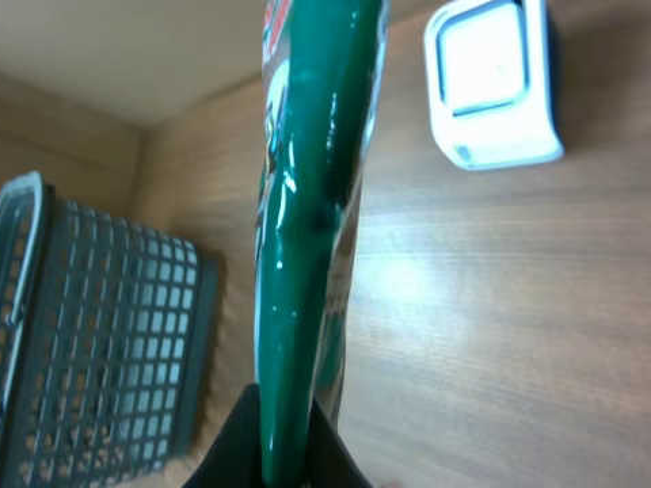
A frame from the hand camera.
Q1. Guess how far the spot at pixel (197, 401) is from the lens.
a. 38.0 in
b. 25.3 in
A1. b

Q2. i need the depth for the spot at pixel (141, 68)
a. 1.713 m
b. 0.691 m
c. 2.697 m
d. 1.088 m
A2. b

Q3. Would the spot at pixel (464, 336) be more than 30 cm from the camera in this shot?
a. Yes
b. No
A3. a

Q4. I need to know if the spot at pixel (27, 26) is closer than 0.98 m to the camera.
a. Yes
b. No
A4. a

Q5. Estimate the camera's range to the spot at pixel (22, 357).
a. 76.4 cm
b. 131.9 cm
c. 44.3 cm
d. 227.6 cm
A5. c

